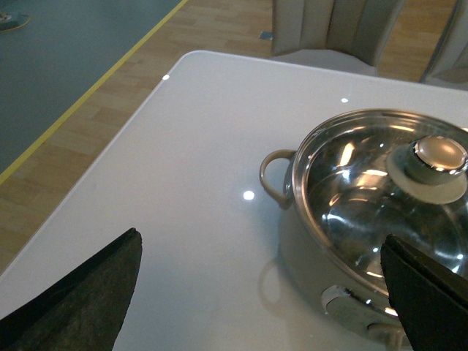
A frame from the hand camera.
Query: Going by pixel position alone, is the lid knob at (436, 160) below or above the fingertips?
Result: above
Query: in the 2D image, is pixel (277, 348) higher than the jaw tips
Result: no
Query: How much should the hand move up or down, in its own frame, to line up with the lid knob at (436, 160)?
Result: 38 millimeters down
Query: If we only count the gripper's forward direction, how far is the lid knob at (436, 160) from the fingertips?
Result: 140 millimeters
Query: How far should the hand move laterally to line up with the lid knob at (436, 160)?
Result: 161 millimeters to the right
